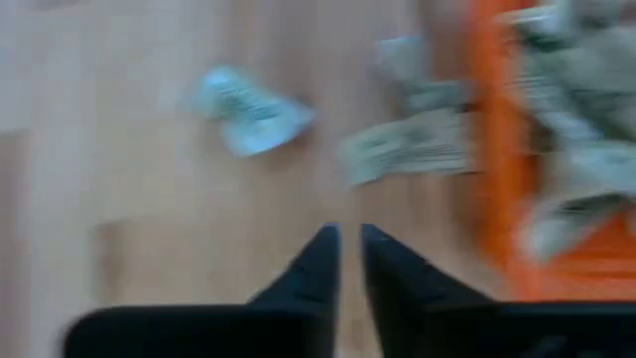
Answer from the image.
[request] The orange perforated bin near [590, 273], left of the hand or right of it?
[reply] right
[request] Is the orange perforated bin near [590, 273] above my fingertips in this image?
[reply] no
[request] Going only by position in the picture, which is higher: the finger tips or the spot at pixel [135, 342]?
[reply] the finger tips
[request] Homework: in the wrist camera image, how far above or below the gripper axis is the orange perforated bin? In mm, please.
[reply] down: 28 mm
